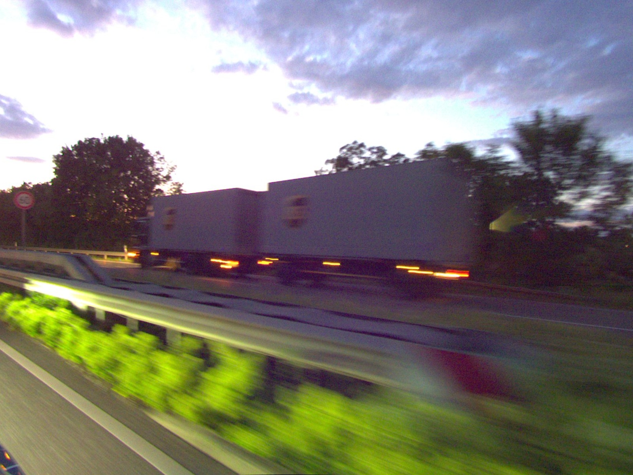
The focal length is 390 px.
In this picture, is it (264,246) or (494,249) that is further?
(264,246)

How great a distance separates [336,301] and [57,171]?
40883 millimetres

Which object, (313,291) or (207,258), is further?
(207,258)

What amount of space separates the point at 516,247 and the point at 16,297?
1684cm

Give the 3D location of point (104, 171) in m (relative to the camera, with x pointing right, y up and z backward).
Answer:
(-19.57, 5.94, -35.31)

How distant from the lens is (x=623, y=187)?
48.9 ft

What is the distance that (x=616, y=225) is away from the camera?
15521 mm

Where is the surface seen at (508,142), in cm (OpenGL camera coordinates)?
(751, 364, -1603)

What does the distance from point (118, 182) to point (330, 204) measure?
27.9 m

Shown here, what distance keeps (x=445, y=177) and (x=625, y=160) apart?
7870 millimetres

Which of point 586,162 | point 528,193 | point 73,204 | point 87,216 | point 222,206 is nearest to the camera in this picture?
point 586,162

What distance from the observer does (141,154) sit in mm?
38486

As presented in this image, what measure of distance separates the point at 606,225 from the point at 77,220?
47.7 m

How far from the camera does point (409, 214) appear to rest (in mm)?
11495

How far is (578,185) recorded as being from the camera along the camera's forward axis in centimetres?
1690

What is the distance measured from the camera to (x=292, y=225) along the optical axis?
47.9 ft

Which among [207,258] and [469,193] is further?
[207,258]

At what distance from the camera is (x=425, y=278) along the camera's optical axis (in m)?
11.2

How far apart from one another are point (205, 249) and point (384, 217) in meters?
9.44

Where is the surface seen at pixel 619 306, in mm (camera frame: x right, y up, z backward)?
(8385, -1852, -11537)

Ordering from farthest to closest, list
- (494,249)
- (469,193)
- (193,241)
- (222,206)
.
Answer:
(193,241)
(222,206)
(494,249)
(469,193)

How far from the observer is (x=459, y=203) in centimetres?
1057

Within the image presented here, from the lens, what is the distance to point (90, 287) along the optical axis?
219 inches
